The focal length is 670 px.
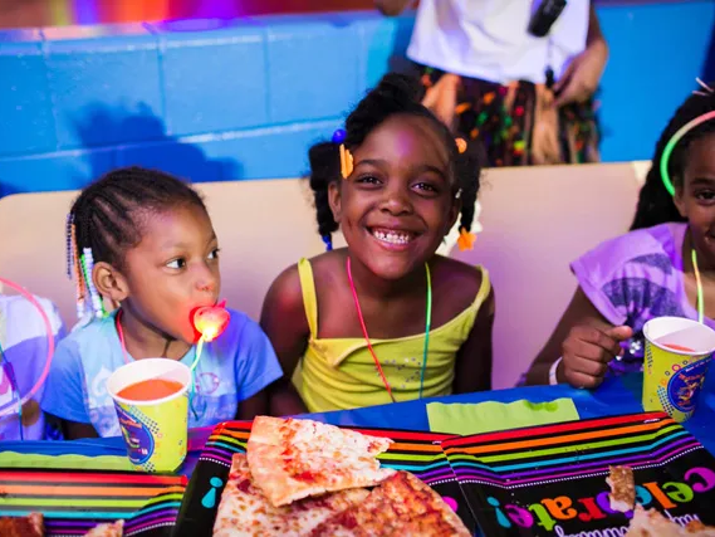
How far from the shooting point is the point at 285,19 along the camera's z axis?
8.14ft

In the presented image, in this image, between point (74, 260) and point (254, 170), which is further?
point (254, 170)

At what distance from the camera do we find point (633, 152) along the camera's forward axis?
3.41 m

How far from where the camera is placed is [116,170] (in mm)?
1349

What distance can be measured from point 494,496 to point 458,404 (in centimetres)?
29

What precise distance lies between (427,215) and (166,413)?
27.2 inches

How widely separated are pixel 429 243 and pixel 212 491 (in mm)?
734

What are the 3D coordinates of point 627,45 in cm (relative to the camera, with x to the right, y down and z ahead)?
(126, -103, 310)

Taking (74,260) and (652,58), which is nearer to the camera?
(74,260)

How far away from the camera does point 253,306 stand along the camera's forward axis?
1.78 meters

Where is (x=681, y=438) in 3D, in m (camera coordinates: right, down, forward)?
(0.48, 0.25, 0.99)

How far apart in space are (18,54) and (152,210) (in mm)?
1115

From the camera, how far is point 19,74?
2034mm

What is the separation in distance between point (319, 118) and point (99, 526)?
1984 mm

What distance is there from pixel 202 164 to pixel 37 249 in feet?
3.10

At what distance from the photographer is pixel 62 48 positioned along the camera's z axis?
80.3 inches

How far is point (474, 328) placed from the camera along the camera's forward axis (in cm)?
167

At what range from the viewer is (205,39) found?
7.40 ft

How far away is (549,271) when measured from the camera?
193cm

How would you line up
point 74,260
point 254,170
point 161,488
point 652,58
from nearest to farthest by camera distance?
point 161,488, point 74,260, point 254,170, point 652,58

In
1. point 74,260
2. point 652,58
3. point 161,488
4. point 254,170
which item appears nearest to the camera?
point 161,488

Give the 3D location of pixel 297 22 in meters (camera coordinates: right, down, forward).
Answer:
(-0.22, -0.90, 2.45)

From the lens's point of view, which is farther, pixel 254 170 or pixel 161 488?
pixel 254 170
